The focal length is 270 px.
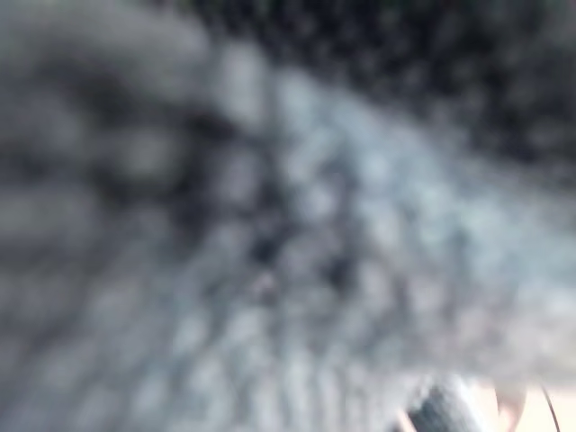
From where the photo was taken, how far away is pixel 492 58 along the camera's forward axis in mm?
30

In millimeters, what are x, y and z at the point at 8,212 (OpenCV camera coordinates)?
(-33, -1, 31)

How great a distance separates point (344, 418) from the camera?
35mm

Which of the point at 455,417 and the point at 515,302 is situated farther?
the point at 455,417

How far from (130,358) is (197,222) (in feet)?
0.059

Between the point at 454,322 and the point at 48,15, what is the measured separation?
0.065 m

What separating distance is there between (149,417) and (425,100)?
0.045 meters

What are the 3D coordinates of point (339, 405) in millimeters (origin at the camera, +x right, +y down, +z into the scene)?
(5, 19, 28)

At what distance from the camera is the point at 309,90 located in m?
0.035

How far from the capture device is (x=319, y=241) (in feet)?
0.101

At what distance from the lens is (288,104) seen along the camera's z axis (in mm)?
32

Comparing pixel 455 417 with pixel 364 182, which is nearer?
pixel 364 182

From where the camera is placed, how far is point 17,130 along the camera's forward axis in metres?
0.033

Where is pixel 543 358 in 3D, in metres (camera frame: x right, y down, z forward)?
(0.031, 0.016, 0.033)

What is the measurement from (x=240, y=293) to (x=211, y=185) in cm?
1.8

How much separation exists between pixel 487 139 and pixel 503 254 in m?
0.014

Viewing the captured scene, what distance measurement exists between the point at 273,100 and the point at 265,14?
18 millimetres

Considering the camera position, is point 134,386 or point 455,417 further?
point 455,417

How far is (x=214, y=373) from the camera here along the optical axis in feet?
0.116

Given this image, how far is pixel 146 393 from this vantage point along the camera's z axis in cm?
2.6

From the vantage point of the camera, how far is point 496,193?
0.037m
